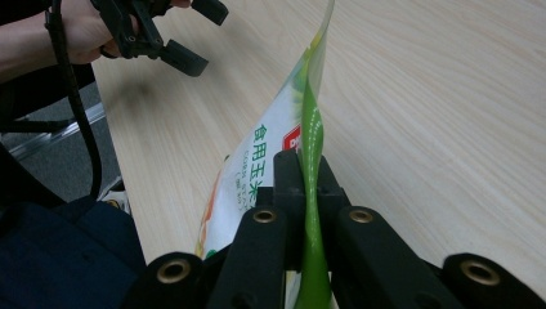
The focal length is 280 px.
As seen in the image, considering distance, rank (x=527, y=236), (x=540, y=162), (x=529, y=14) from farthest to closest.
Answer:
1. (x=529, y=14)
2. (x=540, y=162)
3. (x=527, y=236)

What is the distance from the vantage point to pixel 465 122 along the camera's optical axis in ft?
0.84

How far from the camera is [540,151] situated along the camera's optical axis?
23.1 cm

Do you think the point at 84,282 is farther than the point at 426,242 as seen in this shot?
Yes

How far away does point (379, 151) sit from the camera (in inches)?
10.24

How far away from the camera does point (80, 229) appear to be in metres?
0.28

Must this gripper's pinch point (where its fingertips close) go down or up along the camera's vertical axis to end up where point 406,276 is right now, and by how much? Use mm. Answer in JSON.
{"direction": "down", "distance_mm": 16}

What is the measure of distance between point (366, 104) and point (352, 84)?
3.1 cm

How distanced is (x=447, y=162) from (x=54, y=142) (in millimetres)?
1511

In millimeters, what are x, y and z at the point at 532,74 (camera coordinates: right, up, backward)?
(246, 76, -263)

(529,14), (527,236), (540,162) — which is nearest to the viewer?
(527,236)

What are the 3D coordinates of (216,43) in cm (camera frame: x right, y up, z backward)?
(-7.5, 15.1, -37.9)

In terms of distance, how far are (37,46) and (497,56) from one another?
0.46m

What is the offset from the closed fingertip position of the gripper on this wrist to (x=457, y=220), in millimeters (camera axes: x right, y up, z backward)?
(138, -46, -108)

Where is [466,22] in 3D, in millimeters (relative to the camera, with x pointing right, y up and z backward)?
(215, 146, -307)

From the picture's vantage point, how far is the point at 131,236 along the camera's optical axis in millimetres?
281

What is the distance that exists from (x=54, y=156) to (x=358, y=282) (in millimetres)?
1496

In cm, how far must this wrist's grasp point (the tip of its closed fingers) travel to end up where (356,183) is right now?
15.5

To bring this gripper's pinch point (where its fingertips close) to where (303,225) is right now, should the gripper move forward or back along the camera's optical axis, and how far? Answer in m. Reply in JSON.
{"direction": "back", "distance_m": 0.031}

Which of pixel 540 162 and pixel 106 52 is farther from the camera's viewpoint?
pixel 106 52

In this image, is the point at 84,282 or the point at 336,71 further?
the point at 336,71

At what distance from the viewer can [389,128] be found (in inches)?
10.59

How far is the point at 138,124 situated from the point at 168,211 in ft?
0.42

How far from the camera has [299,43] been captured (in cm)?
34.7

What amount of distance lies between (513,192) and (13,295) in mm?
421

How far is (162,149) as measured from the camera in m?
0.31

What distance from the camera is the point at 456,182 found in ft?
0.77
